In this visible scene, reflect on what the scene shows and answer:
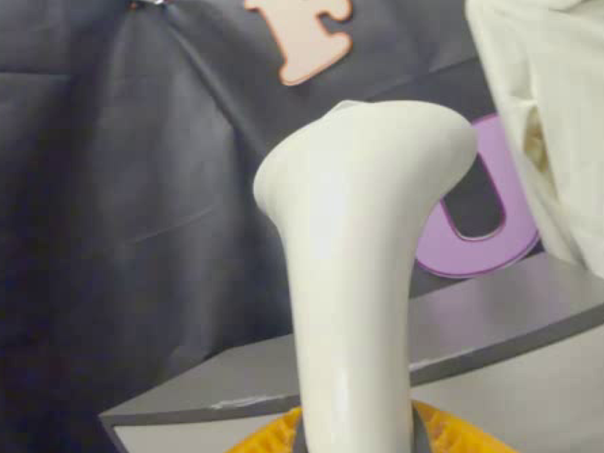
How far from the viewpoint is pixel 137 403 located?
0.436 m

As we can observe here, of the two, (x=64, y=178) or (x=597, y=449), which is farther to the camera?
(x=64, y=178)

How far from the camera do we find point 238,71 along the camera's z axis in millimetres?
923

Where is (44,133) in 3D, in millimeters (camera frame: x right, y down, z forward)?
(-445, -176, 653)

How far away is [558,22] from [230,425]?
1.891 feet

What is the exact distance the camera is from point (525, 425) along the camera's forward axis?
0.259m

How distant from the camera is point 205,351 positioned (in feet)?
2.252

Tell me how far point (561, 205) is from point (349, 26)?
647mm

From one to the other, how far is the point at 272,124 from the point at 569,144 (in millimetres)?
639

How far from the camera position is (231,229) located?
2.639 ft

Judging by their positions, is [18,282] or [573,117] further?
[18,282]

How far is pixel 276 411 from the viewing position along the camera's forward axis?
330 millimetres

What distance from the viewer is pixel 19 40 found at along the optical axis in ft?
2.112

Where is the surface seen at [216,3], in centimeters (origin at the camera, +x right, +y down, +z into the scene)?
(-22.5, -61.3, 93.9)

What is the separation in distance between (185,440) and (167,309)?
0.349 metres

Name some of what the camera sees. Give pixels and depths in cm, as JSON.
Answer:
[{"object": "grey cabinet", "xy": [528, 356], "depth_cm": 25.9}, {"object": "garment steamer", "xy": [360, 286], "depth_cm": 12.9}]

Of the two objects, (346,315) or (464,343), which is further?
(464,343)

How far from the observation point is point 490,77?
1.475 feet
